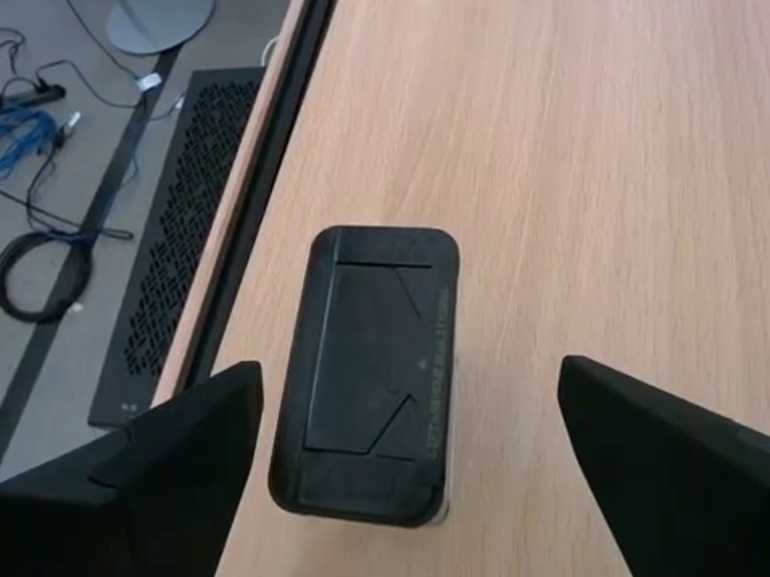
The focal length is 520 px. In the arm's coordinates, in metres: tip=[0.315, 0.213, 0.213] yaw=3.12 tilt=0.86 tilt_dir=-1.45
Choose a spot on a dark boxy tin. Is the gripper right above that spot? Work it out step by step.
Dark boxy tin: at (368, 368)
Where the gripper would land: (420, 383)
Error right in the picture ≈ -0.008 m
Error up in the picture ≈ -0.003 m
Picture right, in the arm's axes = (cos(yaw), sin(yaw)) = (cos(3.12), sin(3.12)) = (-1.000, 0.022)
Picture up, in the arm's axes = (-sin(yaw), cos(yaw)) = (-0.022, -1.000)
Move = error right × picture right + error up × picture up = -0.008 × (-1.000, 0.022) + (-0.003) × (-0.022, -1.000) = (0.008, 0.003) m
Goal = tip + move = (0.315, 0.213) + (0.008, 0.003) = (0.323, 0.216) m
Length of the move = √(0.008² + 0.003²) = 0.009 m
Lined up (within 0.02 m)? 0.009 < 0.02, so yes
